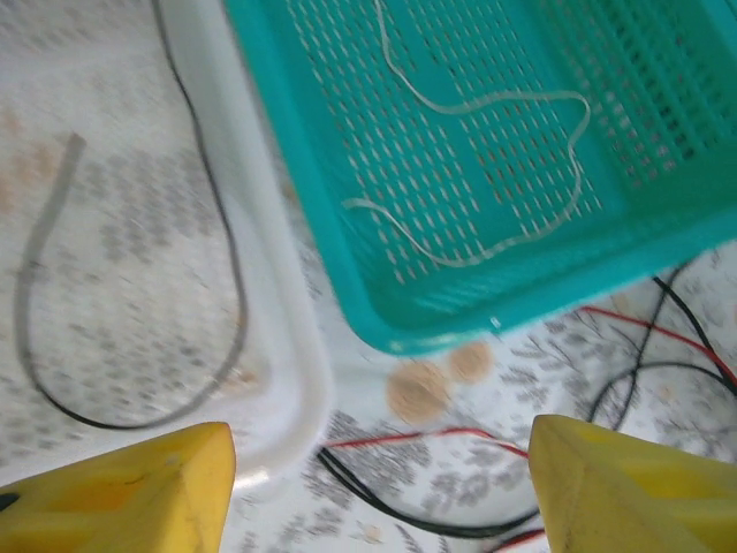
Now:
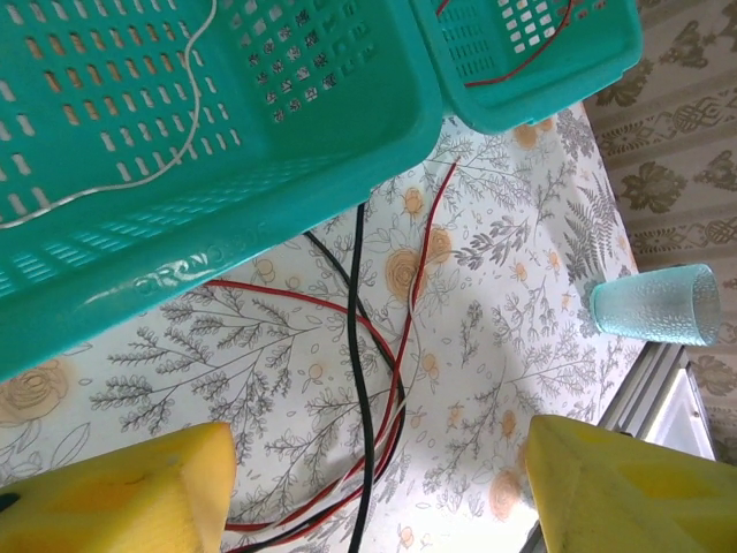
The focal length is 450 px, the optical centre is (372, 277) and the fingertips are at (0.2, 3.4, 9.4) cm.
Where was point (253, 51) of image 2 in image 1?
[616, 140]
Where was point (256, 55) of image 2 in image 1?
[618, 143]
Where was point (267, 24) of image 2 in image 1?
[632, 119]
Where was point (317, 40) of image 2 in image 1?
[678, 125]
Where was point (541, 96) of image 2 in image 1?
out of view
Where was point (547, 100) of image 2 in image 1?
out of view
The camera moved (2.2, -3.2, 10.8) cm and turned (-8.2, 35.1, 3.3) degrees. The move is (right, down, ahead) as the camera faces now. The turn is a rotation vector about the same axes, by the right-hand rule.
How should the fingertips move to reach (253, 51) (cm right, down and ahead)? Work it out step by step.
Same point in image 1: (616, 140)
Lens distortion: too large to triangulate
Estimated depth ~ 24.0 cm
Right of the camera ~ -6.4 cm
Down from the camera ~ -12.2 cm
Offset = (right, down, depth) - fingertips = (-6.4, -12.2, 24.0) - (0.2, 3.4, 9.4) = (-6.6, -15.6, 14.6) cm
Would the fingertips close on that exact spot? no
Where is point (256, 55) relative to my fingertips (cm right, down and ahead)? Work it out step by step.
Same point in image 1: (618, 143)
Lens distortion: too large to triangulate
Estimated depth ~ 24.5 cm
Right of the camera = (x - centre x) * depth / focal length = (256 - 372) * 24.5 / 450 = -6.3 cm
Down from the camera = (y - centre y) * depth / focal length = (55 - 277) * 24.5 / 450 = -12.1 cm
Offset = (right, down, depth) - fingertips = (-6.3, -12.1, 24.5) - (0.2, 3.4, 9.4) = (-6.5, -15.5, 15.1) cm
Would the fingertips close on that exact spot? no
